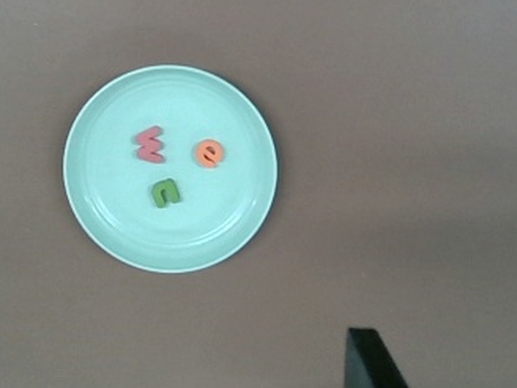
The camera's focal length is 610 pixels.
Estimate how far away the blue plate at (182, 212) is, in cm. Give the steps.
True span ≈ 20.1 cm
Edge pixels: (95, 93), (245, 244)
Apparent span = √((245 - 95)² + (244 - 93)²) = 213 px
Depth = focal length × true span / apparent span = 610 × 20.1 / 213 = 57.6 cm
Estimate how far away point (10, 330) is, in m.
0.628
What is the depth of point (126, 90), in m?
0.574
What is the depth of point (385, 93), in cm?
57.8
